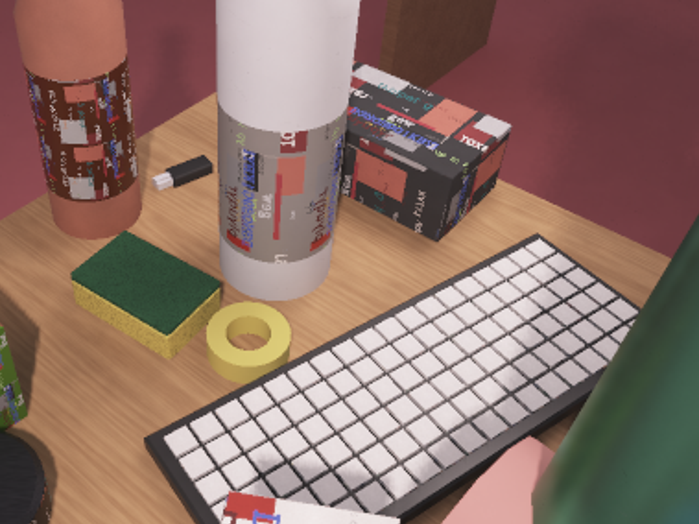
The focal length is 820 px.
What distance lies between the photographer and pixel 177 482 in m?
0.487

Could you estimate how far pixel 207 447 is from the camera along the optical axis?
1.652 ft

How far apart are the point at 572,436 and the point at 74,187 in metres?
0.453

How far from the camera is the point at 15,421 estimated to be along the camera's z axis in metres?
0.515

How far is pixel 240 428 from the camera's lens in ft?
1.693

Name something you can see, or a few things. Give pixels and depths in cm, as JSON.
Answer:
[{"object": "plug", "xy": [183, 172], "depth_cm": 70.4}, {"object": "sponge", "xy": [146, 294], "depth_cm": 56.8}, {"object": "keyboard", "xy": [406, 393], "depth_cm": 55.5}, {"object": "box", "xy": [417, 152], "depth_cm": 66.1}]

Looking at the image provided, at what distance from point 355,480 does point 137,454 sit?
138mm

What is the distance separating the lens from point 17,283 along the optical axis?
0.606 metres

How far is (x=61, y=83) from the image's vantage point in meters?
0.546

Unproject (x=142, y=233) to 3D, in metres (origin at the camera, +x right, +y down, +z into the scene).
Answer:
(-0.171, -0.023, 0.660)

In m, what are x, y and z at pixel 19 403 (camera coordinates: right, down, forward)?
(-0.213, 0.092, 0.508)

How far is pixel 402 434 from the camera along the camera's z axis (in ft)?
1.733

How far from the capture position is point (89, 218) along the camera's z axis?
63.3 cm
